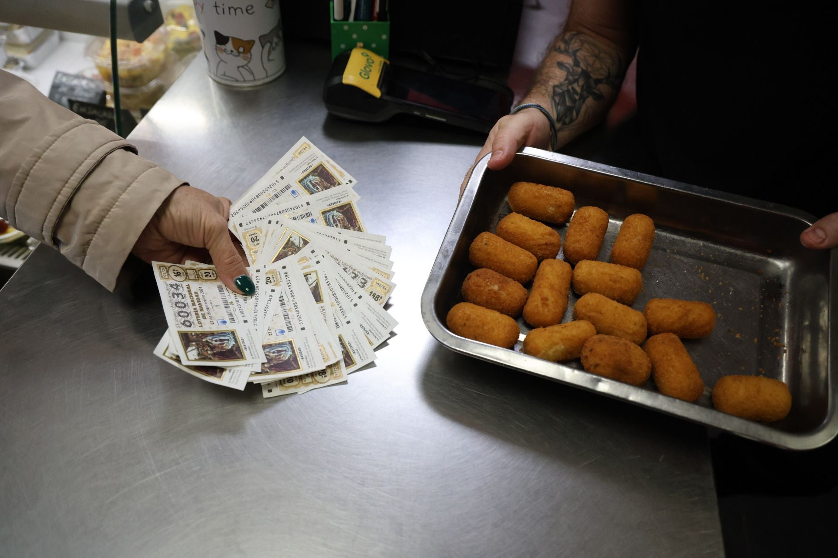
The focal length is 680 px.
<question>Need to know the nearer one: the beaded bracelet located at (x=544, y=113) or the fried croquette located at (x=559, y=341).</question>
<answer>fried croquette</answer>
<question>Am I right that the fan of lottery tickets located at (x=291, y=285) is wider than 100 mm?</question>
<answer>yes</answer>
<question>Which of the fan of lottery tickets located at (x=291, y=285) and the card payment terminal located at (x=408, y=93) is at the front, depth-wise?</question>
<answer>fan of lottery tickets</answer>
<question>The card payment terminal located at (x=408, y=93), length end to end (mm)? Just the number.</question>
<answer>187</answer>
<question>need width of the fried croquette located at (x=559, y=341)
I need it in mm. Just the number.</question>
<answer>28</answer>
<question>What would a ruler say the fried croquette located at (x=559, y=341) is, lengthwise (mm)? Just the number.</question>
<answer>58</answer>
